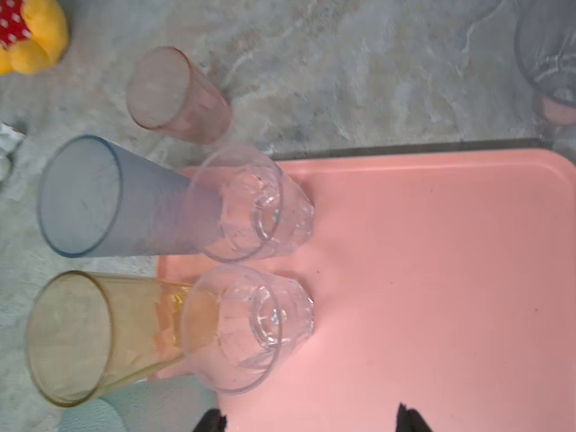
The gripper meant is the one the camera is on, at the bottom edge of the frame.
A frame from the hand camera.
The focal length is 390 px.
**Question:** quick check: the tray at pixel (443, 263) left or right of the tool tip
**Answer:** right

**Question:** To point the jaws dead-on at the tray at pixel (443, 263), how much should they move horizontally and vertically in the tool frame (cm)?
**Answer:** 11.2 right / 9.0 down

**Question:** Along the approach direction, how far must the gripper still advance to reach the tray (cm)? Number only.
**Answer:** 19.8

